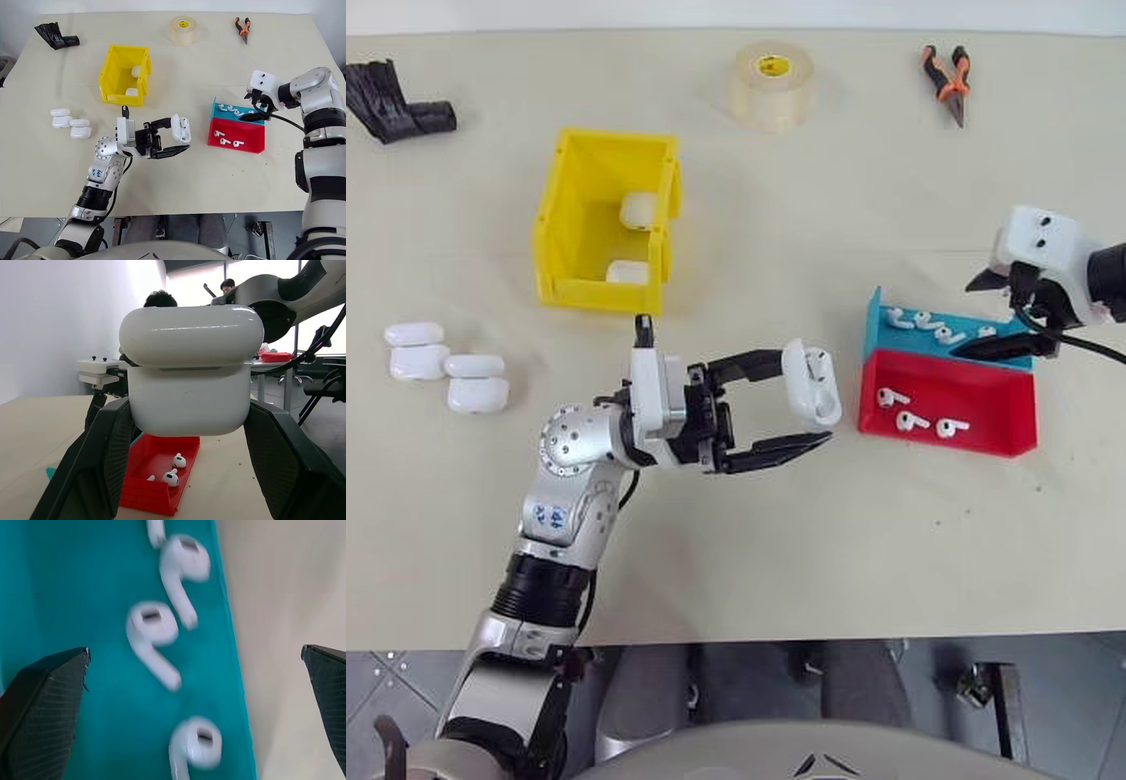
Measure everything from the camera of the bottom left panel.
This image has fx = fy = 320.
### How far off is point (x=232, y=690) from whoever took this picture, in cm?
About 17.5 centimeters.

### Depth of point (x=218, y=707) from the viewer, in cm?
Depth: 17.3 centimeters.

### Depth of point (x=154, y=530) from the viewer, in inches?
About 6.6 inches from the camera.

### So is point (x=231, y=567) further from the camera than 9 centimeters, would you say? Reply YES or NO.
YES

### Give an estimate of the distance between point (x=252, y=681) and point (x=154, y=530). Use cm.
I'd say 9.9 centimeters.

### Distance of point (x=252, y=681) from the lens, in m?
Maybe 0.177 meters.

